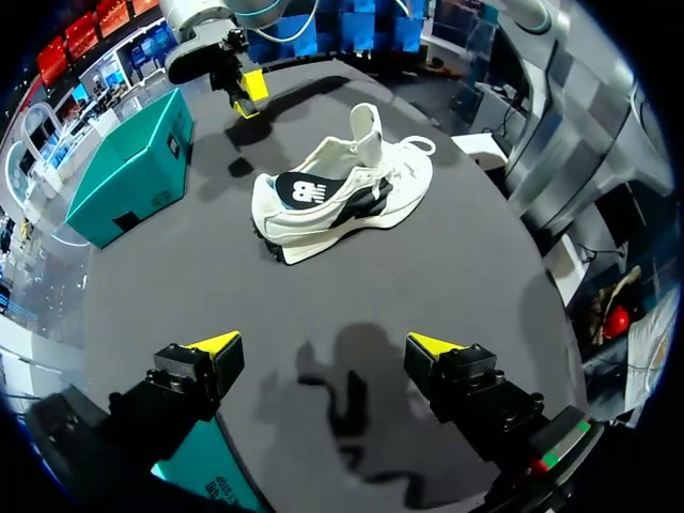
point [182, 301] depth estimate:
28.9 centimeters.
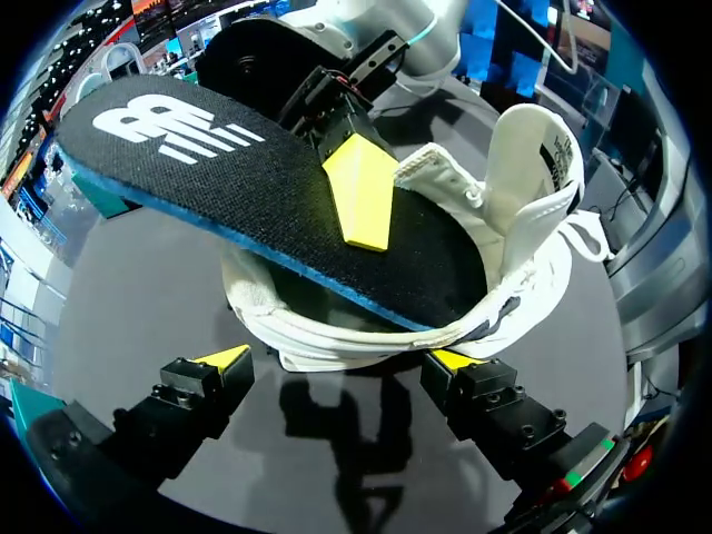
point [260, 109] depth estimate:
11.8 centimeters.
